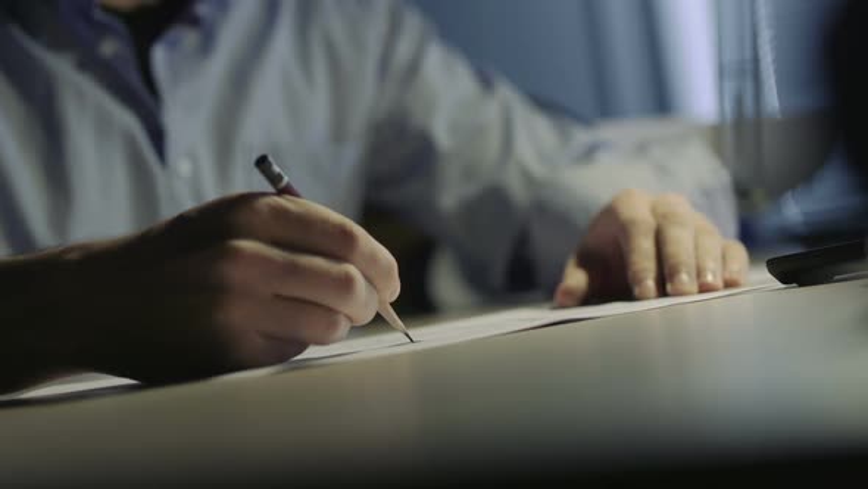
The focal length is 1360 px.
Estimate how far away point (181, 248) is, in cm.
73.8
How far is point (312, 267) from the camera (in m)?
0.722
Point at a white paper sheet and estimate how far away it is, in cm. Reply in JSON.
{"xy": [424, 336], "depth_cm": 81.9}
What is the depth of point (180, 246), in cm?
73.8
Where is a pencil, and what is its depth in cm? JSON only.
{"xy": [292, 190], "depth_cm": 75.9}
